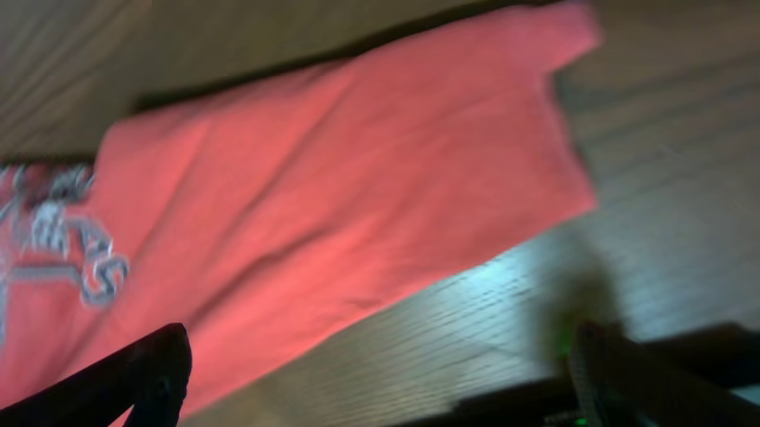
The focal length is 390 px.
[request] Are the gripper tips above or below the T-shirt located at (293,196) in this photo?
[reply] In the photo, the gripper tips are below the T-shirt located at (293,196).
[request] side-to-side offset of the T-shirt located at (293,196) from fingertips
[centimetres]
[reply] Lining my fingers up with the T-shirt takes a sideways move of 5.9 centimetres to the left.
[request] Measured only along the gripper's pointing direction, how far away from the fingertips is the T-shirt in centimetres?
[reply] The fingertips would come level with the T-shirt after a forward move of 17.9 centimetres.
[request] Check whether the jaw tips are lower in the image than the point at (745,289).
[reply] Yes.
